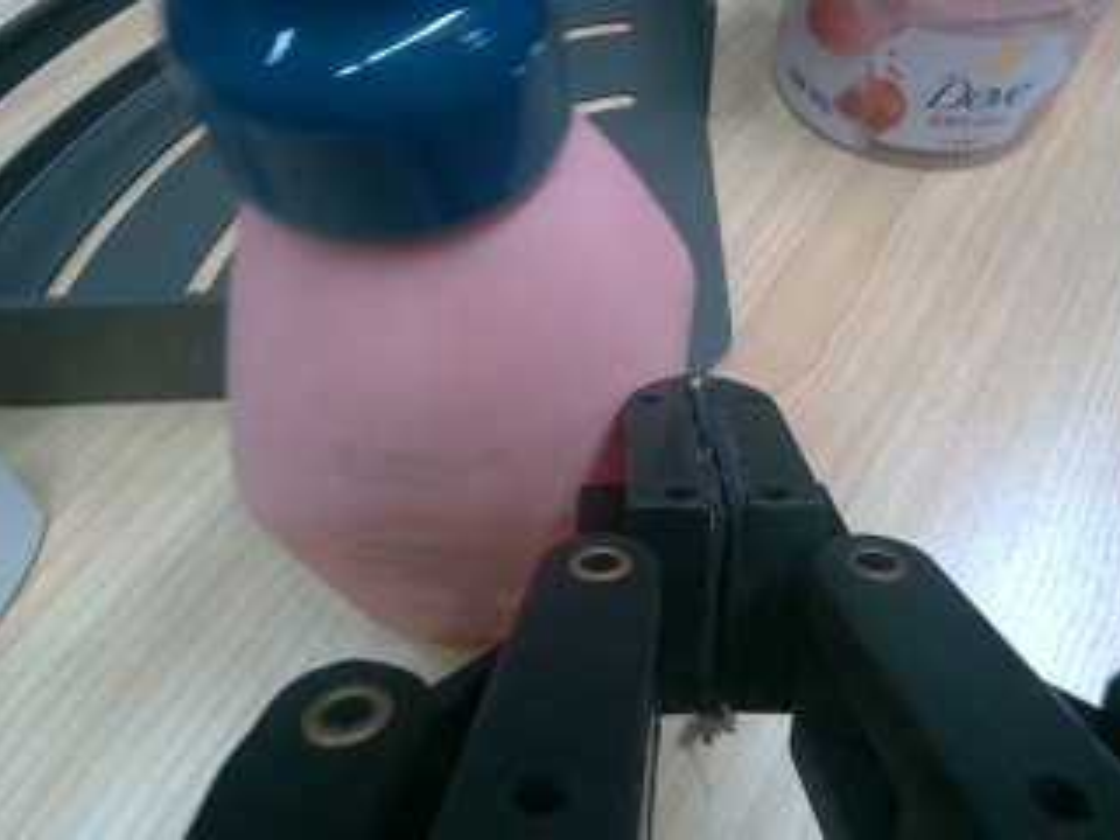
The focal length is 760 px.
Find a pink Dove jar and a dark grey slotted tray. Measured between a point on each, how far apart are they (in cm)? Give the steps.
Pink Dove jar: pixel (925, 78), depth ≈ 21.2 cm
Dark grey slotted tray: pixel (113, 341), depth ≈ 17.6 cm
Difference in the image plane ≈ 21.8 cm
Depth difference = 21.2 − 17.6 = 3.6 cm
Straight-line distance = √(difference in the image plane² + depth difference²) = √(21.8² + 3.6²) = 22.1 cm
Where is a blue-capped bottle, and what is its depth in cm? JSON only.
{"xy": [460, 292], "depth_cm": 10.2}
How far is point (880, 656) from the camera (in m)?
0.061
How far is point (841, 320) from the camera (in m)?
0.209
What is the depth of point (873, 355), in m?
0.204
